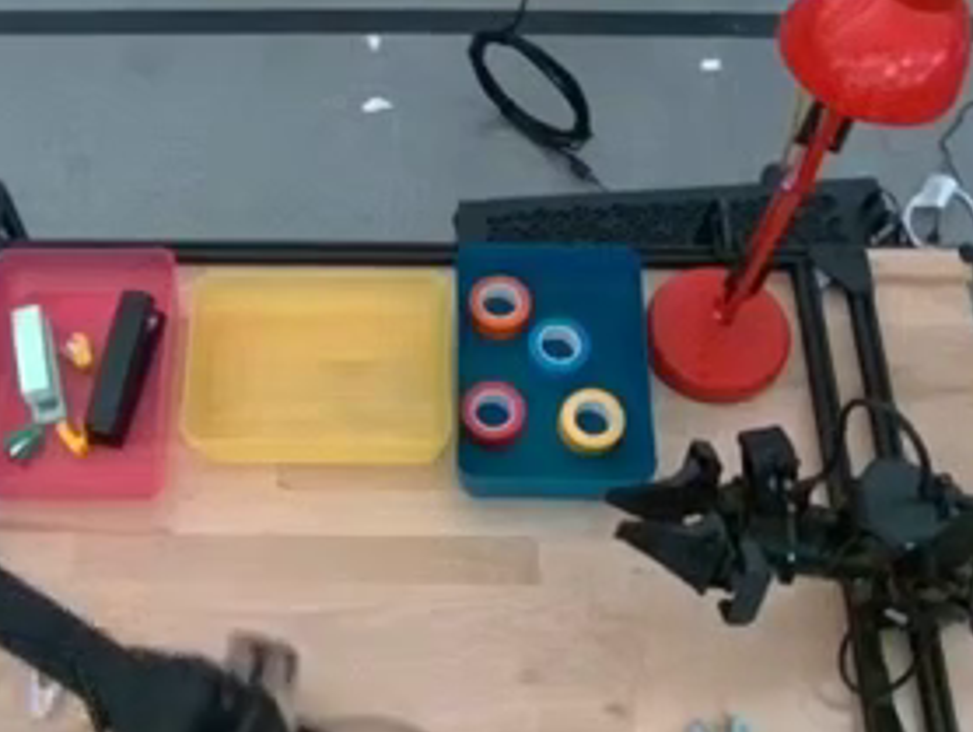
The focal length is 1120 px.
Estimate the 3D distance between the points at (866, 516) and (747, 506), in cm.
9.0
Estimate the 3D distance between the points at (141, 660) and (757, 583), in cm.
42.9
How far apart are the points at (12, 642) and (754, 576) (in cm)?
50.0
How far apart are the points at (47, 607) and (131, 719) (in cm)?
9.0
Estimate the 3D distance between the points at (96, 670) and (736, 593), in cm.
44.4
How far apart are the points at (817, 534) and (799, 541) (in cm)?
1.5
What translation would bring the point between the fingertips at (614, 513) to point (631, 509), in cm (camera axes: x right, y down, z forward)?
1.9, -0.1, 2.3
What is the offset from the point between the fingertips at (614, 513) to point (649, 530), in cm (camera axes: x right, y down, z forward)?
2.0, 1.1, -3.0
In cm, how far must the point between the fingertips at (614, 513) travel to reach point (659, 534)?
4.4
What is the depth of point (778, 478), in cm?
81.4
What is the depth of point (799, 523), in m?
0.848
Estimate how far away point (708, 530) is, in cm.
83.0
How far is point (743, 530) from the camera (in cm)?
85.1
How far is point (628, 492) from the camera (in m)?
0.893
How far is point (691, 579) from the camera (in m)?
0.852
